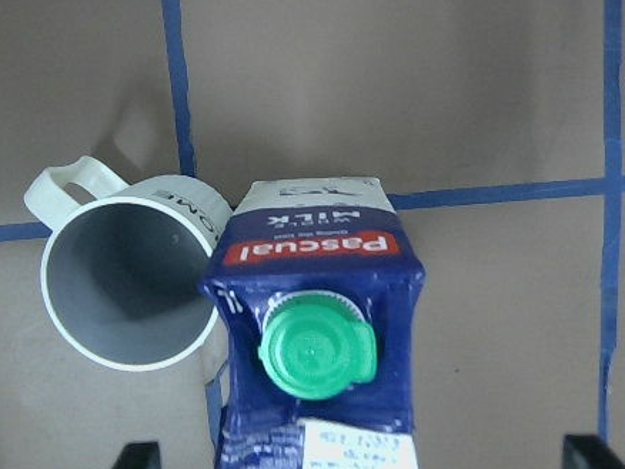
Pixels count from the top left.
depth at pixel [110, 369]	16.2 inches
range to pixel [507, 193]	15.1 inches
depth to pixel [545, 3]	14.1 inches
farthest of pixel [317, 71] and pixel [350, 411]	pixel [317, 71]
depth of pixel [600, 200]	15.1 inches
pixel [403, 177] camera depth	15.0 inches
